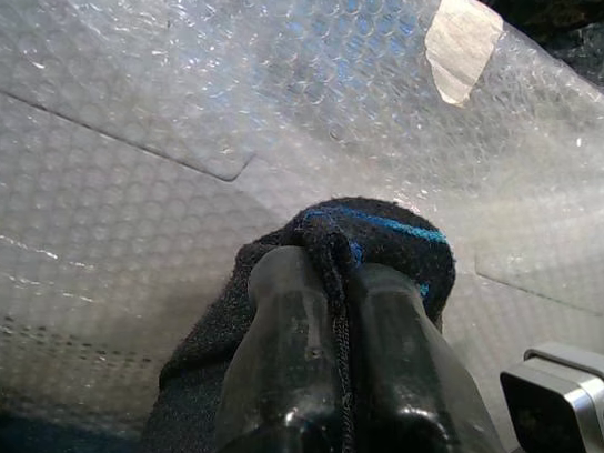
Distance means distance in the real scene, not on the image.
<question>How far are the spot at pixel (584, 416) and the spot at pixel (92, 328) from each other?</question>
<answer>20.7cm</answer>
<question>Depth reading at the spot at pixel (56, 445)?</question>
<answer>24.9cm</answer>
<question>Could you estimate how far the spot at pixel (423, 290) is from the camera?</question>
<answer>10.8cm</answer>
<question>is the camera less than 30cm away from the spot at pixel (207, 162)
Yes or no?</question>
<answer>yes</answer>
<question>depth of the spot at pixel (584, 416)</question>
<answer>16.4cm</answer>
<question>Give me the direct distance from the spot at pixel (325, 355) to the spot at pixel (123, 191).</question>
<answer>14.6cm</answer>
<question>Under 45cm from the camera, the spot at pixel (92, 328)? Yes or no?</question>
<answer>yes</answer>
